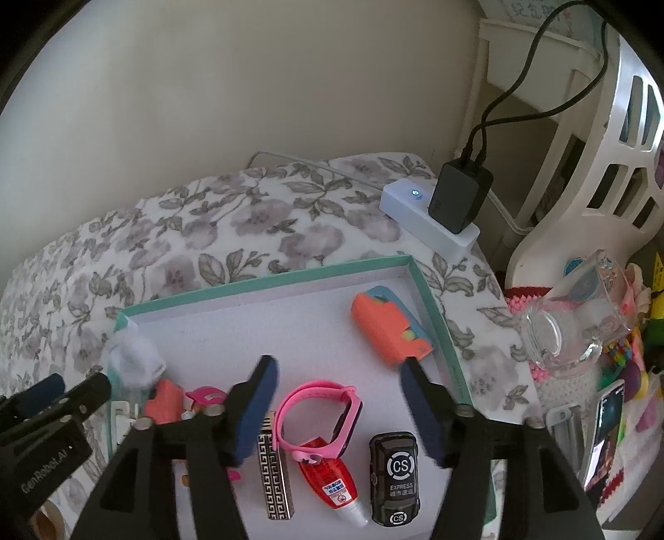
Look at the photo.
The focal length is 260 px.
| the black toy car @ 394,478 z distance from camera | 123 mm. |
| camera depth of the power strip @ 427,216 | 243 mm. |
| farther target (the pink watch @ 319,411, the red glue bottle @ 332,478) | The pink watch. |
